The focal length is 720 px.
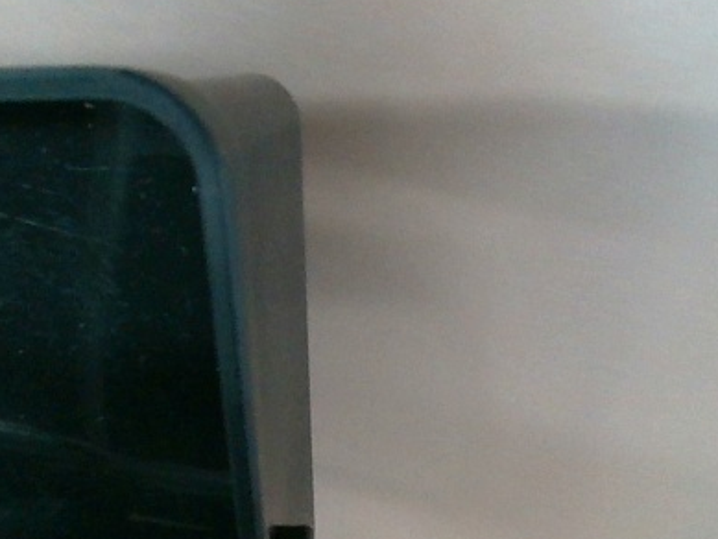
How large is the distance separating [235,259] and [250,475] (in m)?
0.041

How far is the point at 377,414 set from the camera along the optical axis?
332mm

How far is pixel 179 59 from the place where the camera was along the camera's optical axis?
296mm

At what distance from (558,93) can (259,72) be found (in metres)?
0.116

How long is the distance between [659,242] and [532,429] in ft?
0.318

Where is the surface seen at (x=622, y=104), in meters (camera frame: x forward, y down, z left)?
(0.262, -0.059, -0.094)

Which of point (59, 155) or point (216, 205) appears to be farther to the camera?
point (59, 155)

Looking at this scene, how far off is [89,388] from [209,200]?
0.158 m

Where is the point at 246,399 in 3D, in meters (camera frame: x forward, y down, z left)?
(0.119, 0.022, 0.019)

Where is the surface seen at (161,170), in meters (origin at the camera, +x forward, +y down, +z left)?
(0.203, -0.028, 0.057)

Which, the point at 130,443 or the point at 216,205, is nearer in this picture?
the point at 216,205

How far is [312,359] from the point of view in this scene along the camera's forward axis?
32.7 cm

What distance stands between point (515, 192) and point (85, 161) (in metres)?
0.160

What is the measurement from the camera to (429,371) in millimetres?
318

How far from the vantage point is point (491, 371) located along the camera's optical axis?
31.0 centimetres

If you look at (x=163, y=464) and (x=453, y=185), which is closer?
(x=163, y=464)

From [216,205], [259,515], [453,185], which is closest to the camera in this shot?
[216,205]

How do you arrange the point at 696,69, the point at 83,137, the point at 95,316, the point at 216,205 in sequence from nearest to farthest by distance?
the point at 216,205, the point at 83,137, the point at 95,316, the point at 696,69

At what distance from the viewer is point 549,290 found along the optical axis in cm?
29.2

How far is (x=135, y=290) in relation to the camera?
220mm

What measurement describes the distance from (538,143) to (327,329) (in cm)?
12.0

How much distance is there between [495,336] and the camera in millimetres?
305

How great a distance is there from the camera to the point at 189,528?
0.244 meters
